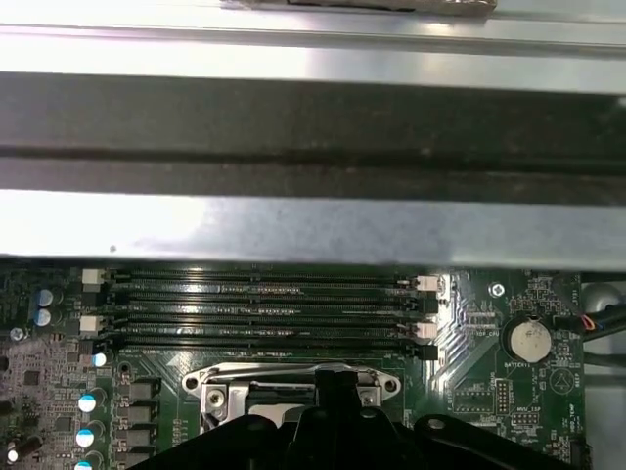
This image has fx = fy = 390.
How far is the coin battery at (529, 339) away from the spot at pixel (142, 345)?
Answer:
7.2 inches.
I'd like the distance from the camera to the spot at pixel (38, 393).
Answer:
7.0 inches.
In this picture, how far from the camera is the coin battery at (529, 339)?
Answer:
7.2 inches.
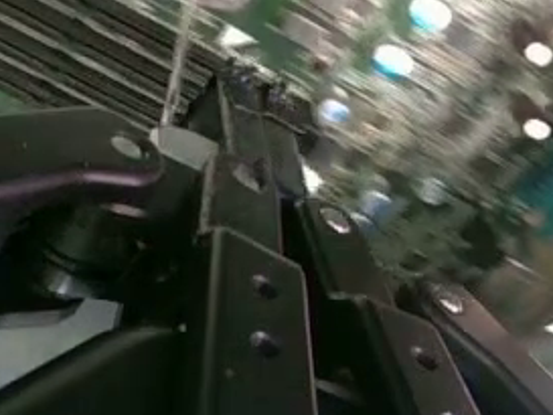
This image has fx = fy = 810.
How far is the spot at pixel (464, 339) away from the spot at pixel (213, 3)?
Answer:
4.7 inches.
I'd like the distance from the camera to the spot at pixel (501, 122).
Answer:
9.0 inches.
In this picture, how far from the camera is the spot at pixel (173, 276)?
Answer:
4.1 inches.
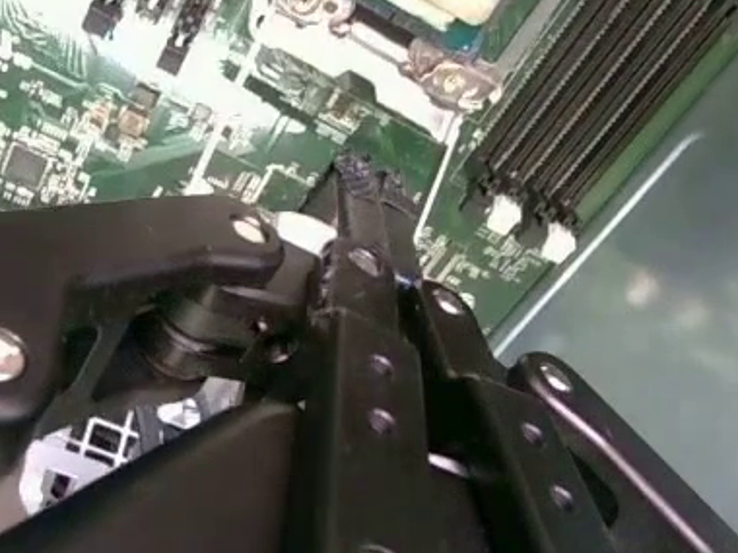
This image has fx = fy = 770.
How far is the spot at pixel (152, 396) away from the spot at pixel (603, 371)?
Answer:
5.9 inches.
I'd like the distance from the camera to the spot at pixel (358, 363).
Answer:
3.6 inches.
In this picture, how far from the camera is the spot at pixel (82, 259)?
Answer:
3.4 inches.
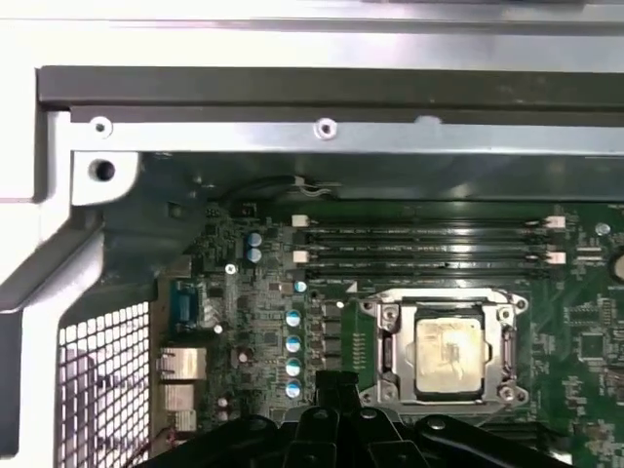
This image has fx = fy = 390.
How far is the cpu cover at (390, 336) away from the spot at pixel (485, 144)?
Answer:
6.4 inches.
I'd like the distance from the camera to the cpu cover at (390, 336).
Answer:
9.0 inches.
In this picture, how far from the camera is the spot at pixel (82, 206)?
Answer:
3.5 inches.
